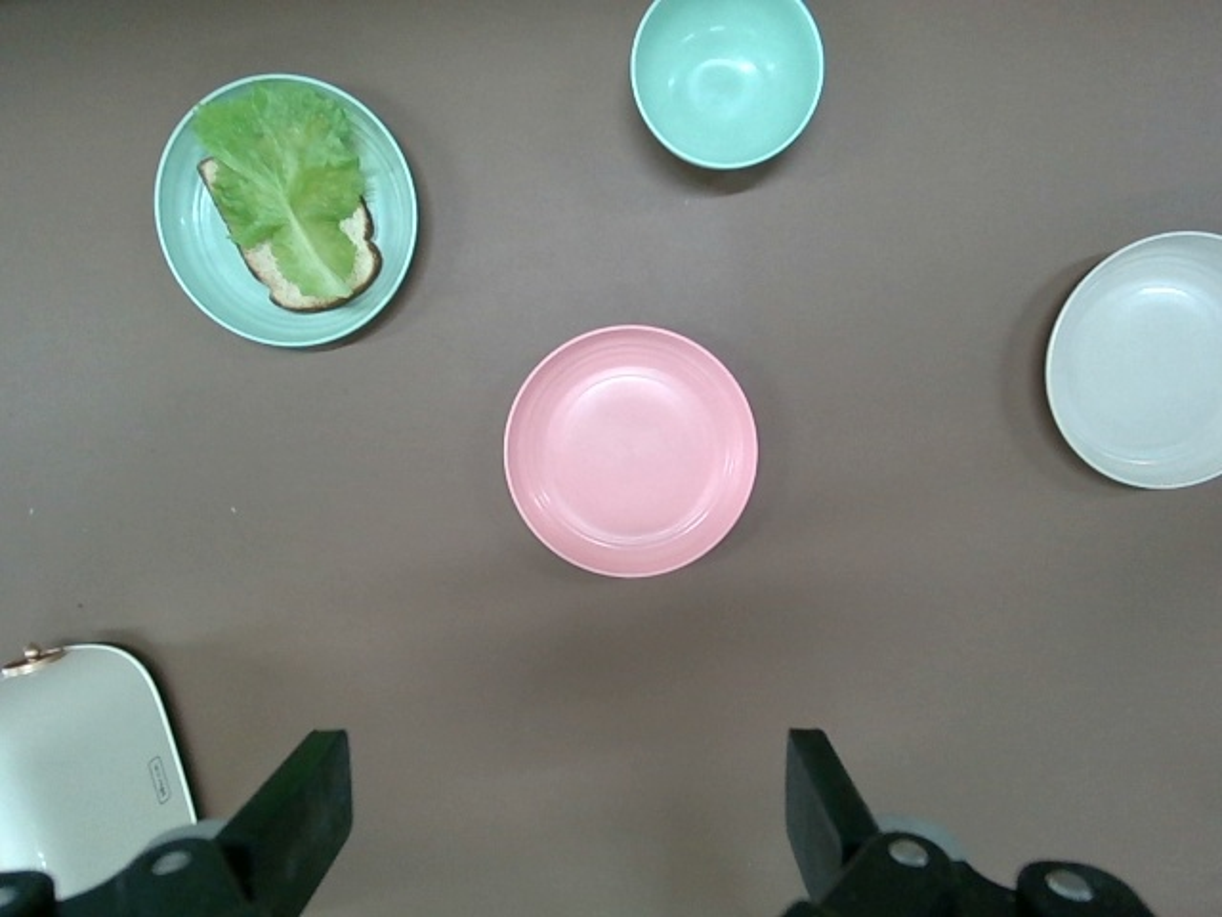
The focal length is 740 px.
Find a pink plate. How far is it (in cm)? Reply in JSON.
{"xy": [632, 449], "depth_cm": 59.3}
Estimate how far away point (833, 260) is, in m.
0.578
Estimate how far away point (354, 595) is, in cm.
61.7
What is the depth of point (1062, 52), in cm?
55.6
